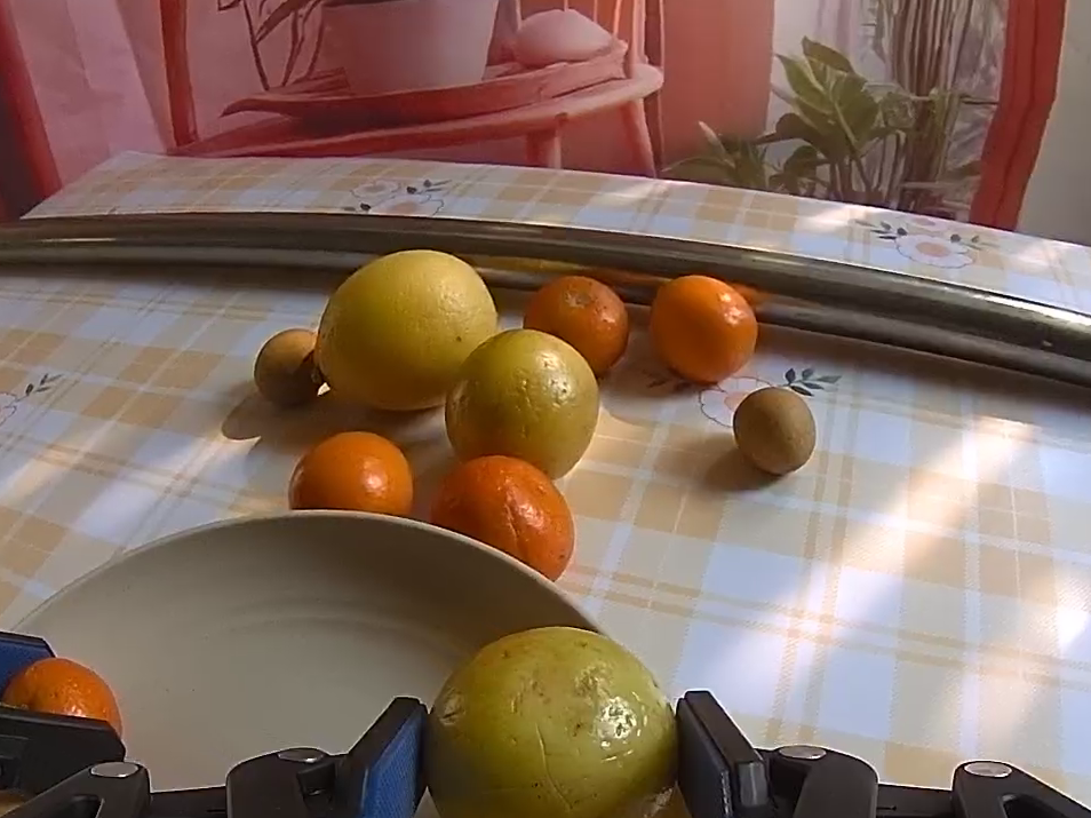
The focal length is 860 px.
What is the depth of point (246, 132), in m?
0.622
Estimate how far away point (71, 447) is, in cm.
29.9
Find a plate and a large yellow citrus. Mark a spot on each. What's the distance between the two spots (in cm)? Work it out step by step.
Plate: at (251, 637), depth ≈ 21.9 cm
Large yellow citrus: at (397, 333), depth ≈ 26.2 cm
Offset across the image ≈ 9.6 cm
Depth offset = 26.2 − 21.9 = 4.3 cm
Straight-line distance = √(offset across the image² + depth offset²) = √(9.6² + 4.3²) = 10.5 cm
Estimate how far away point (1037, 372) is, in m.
0.280
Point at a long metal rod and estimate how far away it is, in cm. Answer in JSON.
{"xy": [822, 296], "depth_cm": 29.6}
